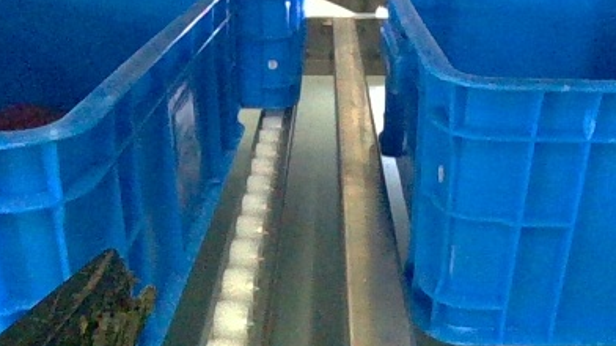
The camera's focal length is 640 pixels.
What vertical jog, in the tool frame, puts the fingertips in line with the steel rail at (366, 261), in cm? down: 20.3cm
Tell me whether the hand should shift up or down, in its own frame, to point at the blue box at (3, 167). down
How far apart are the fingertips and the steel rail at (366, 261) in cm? 30.5cm
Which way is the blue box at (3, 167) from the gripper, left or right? left
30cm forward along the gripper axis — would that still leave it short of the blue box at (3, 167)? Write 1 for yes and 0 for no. 0
